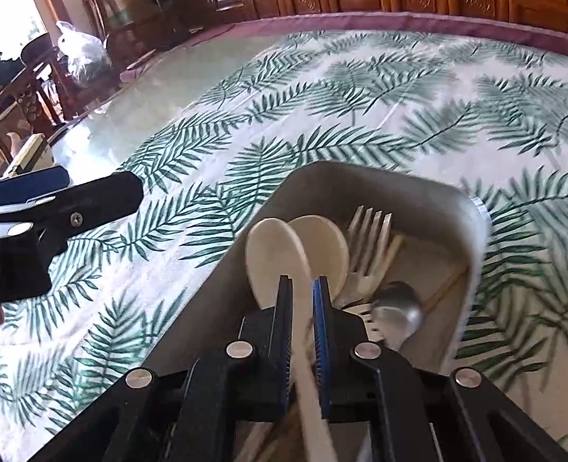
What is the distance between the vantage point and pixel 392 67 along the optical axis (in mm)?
376

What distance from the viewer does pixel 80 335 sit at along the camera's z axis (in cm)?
22.7

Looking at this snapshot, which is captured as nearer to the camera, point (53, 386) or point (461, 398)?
point (461, 398)

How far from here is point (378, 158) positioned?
0.267 metres

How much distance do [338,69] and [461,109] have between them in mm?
193

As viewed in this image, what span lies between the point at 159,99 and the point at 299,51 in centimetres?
26.8

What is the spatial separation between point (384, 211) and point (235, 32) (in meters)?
1.325

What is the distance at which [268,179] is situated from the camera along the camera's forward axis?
28.7cm

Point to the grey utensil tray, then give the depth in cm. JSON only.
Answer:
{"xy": [456, 210], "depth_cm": 15.6}

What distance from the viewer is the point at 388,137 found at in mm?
281

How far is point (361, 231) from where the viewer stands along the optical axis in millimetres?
189

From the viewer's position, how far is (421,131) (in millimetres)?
274

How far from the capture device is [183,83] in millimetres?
551

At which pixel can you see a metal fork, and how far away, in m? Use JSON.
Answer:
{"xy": [370, 234], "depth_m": 0.187}

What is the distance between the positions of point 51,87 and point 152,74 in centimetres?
90.3

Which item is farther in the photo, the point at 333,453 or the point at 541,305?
the point at 541,305

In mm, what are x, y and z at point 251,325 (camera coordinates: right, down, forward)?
(-10, 29, 97)

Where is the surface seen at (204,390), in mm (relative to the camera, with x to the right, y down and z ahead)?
(-19, 37, 67)

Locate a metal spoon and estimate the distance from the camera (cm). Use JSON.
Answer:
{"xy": [399, 310], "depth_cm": 17.3}

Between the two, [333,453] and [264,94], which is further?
[264,94]
